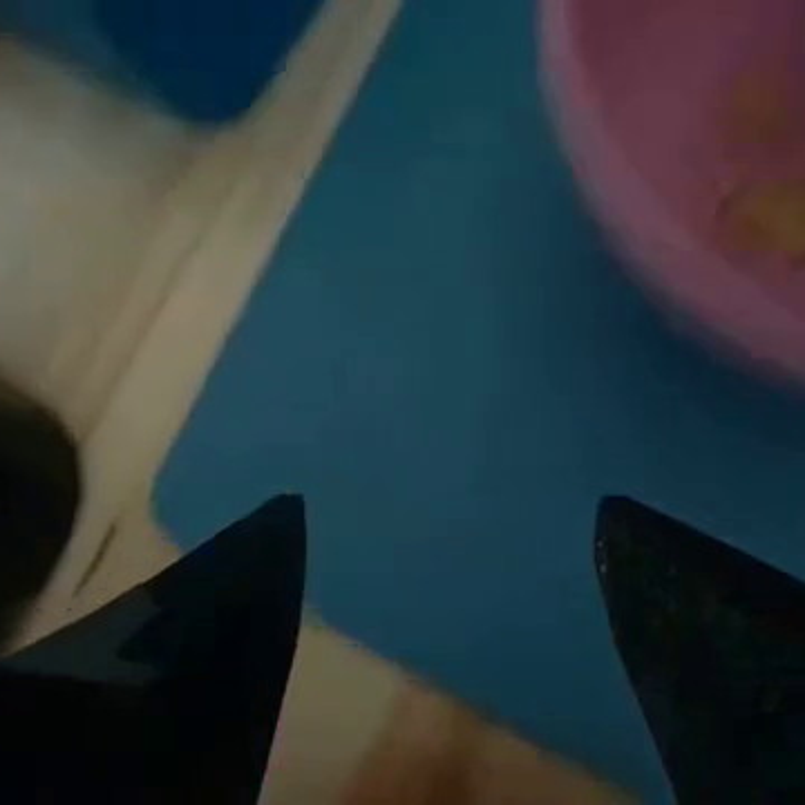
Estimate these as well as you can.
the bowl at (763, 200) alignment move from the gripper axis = right 7.7 centimeters, up 4.4 centimeters
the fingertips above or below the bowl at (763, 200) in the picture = below
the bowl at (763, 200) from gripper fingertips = 12.2 centimeters
